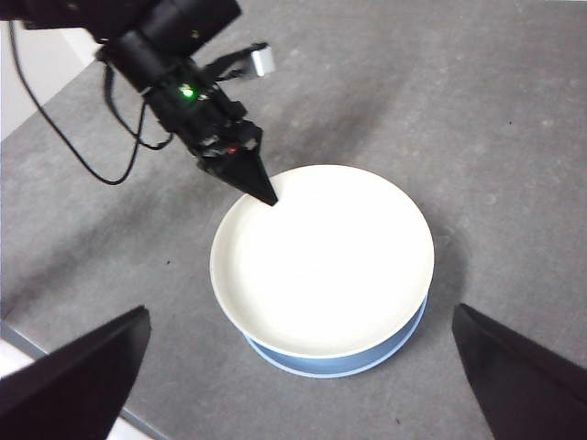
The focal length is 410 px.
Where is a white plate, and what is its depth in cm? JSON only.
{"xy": [326, 262], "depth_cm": 39.3}
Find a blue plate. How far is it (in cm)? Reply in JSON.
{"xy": [366, 360], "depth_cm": 35.6}
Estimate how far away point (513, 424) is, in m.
0.094
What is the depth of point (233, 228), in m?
0.404
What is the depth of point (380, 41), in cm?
67.7
